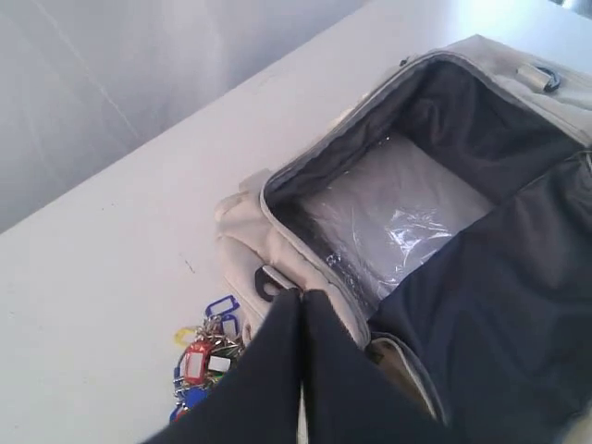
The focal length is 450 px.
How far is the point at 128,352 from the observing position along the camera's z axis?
0.588 m

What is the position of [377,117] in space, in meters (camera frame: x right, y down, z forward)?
(0.101, -0.102, 0.553)

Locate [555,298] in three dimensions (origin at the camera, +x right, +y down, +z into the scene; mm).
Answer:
(259, 96, 457)

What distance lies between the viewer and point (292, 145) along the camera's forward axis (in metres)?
0.747

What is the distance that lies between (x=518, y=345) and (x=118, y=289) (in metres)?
0.506

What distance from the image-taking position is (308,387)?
91 mm

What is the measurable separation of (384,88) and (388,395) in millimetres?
502

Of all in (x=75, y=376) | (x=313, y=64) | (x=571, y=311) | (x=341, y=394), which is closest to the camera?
(x=341, y=394)

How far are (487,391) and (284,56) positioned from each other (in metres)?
0.678

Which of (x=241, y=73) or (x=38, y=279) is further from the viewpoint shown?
(x=241, y=73)

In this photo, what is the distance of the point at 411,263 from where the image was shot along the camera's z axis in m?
0.524

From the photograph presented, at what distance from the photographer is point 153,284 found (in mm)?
641

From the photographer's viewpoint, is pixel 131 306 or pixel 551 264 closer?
pixel 551 264

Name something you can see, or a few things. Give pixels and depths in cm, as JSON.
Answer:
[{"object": "key tags", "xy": [199, 355], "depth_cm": 54.0}]

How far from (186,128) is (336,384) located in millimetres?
788

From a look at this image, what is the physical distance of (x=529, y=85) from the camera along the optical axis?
492mm

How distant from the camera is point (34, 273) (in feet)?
2.265

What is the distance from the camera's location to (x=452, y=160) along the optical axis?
54.5cm
